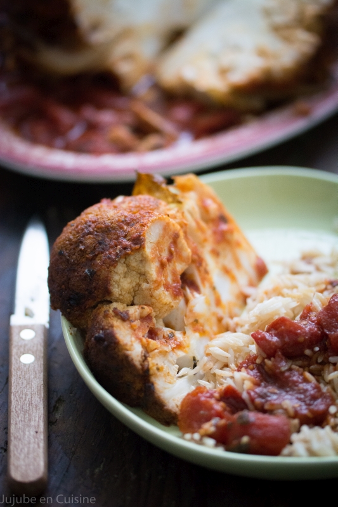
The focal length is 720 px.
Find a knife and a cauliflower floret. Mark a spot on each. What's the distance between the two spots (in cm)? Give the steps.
Knife: at (28, 365), depth ≈ 38.4 cm
Cauliflower floret: at (118, 259), depth ≈ 35.9 cm
Gap across the image ≈ 7.6 cm
Depth gap = 38.4 - 35.9 = 2.5 cm
Total distance = sqrt(gap across the image^2 + depth gap^2) = sqrt(7.6^2 + 2.5^2) = 8.0 cm
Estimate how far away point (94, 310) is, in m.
0.36
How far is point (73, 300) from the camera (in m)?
0.36
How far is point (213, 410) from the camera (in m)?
0.33
